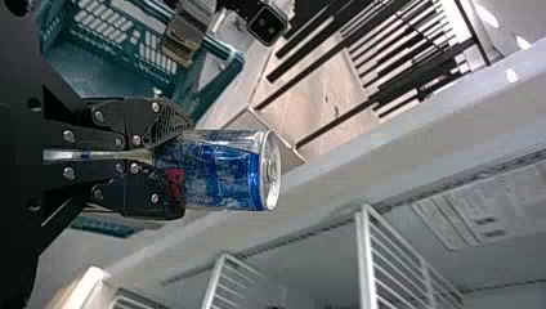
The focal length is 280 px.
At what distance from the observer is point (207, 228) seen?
46.8 centimetres

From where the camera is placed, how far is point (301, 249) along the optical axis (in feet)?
1.519

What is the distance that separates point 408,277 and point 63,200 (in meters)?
0.385

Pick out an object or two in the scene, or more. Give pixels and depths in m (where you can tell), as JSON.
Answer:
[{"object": "basket", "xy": [120, 61]}, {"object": "can", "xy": [222, 170], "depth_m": 0.189}]

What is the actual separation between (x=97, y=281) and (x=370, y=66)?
12.448ft

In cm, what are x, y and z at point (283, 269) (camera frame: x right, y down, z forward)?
(1.2, 22.0, 52.6)

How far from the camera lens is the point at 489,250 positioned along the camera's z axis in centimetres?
39.4

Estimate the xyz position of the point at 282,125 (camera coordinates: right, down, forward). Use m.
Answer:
(0.026, -0.136, 1.377)

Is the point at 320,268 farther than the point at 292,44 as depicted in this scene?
No

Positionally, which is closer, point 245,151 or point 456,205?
point 245,151

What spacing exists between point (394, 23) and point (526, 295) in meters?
4.400

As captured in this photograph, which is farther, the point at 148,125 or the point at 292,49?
the point at 292,49

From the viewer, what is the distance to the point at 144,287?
70.9cm

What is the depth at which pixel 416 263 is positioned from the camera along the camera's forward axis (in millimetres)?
392

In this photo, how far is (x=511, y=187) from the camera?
30.8 cm

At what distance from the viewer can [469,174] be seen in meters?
0.305

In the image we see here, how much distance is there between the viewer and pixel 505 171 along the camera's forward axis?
0.294 metres

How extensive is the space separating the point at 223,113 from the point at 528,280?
127.3 cm
